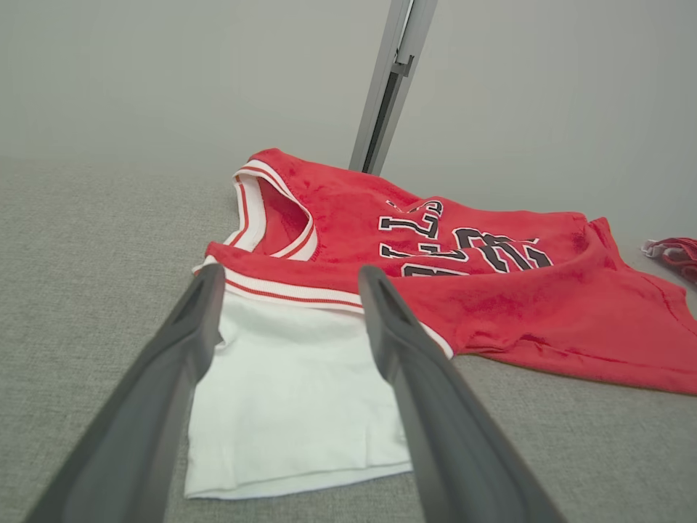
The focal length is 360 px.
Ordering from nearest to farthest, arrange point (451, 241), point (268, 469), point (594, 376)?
point (268, 469)
point (594, 376)
point (451, 241)

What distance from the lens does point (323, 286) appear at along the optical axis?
233mm

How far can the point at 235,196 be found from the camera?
0.358 metres

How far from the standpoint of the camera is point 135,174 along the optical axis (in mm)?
360

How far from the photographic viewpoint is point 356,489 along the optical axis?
16.2 cm

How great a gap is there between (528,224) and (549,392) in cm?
22.5

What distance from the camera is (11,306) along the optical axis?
0.600 ft

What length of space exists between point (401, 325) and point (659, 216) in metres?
1.136

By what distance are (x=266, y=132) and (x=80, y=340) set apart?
0.552 meters

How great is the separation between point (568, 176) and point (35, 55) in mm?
1051

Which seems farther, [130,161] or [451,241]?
[130,161]

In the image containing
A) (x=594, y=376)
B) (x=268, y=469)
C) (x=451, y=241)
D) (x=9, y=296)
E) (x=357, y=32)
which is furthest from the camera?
(x=357, y=32)

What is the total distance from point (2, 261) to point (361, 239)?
26.6 cm

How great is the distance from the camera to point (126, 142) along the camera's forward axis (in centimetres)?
60.5

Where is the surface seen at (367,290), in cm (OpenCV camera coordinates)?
(0.5, 0.8, 9.9)

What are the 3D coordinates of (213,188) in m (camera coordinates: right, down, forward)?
(-0.144, -0.079, 0.364)

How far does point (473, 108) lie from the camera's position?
704 millimetres

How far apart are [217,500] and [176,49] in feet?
2.098

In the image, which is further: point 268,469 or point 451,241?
point 451,241

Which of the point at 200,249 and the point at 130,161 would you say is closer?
the point at 200,249

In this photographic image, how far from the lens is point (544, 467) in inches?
7.70

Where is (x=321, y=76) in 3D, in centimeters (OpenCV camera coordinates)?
(-4.5, -32.7, 61.2)

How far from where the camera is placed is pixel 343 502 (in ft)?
0.515
